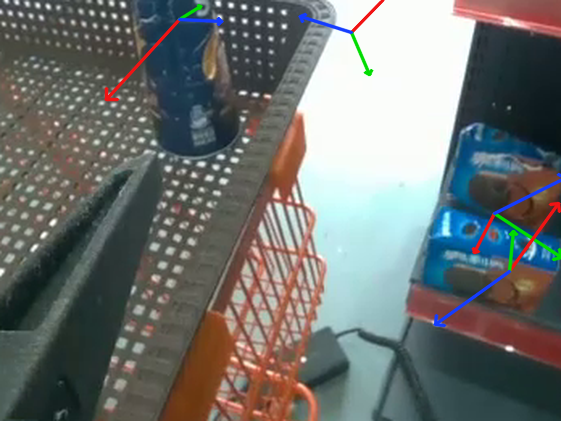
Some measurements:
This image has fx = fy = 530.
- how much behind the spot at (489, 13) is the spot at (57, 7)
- ~13.9cm
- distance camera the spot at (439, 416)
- ~91.2cm
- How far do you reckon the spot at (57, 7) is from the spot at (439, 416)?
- ~84.6cm
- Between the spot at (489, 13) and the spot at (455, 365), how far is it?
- ~78.7cm
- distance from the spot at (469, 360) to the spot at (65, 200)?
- ~82.1cm
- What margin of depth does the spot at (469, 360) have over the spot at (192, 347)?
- ~72.6cm
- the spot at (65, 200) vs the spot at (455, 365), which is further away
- the spot at (455, 365)
